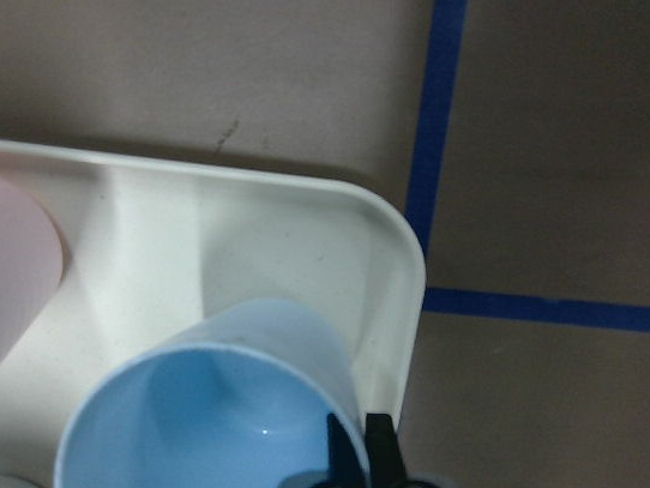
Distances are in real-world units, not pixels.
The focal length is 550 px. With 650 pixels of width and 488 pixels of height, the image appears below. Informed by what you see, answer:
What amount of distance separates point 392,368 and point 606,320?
0.265 feet

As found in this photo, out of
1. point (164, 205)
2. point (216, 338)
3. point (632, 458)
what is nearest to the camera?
point (216, 338)

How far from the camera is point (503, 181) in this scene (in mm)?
191

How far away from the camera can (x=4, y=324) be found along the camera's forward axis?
0.165 m

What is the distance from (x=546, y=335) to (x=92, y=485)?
6.30 inches

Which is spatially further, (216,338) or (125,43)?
(125,43)

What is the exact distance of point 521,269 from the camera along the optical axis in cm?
20.1

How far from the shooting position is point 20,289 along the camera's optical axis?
0.575 ft

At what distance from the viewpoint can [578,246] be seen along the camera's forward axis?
19.7 cm

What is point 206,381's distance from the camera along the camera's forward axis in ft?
0.663

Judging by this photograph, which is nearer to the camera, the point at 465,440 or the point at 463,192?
the point at 463,192

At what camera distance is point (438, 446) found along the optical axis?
22.9 cm

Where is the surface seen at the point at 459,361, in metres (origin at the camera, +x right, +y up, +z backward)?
(0.052, -0.045, -0.215)

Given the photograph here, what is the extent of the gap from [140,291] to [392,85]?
0.389 ft

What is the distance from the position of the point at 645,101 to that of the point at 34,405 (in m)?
0.257

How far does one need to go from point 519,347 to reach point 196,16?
165mm

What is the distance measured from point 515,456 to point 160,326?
0.152 meters

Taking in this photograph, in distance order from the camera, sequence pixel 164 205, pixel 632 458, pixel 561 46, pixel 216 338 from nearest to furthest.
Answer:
pixel 216 338 < pixel 561 46 < pixel 164 205 < pixel 632 458

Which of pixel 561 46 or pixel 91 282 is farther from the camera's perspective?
pixel 91 282

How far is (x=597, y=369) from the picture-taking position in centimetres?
21.3

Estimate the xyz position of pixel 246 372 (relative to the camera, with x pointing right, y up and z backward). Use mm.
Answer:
(-29, -48, -208)

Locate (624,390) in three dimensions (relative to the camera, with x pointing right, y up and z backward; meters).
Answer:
(0.116, -0.057, -0.215)

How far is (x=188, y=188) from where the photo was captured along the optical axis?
195mm
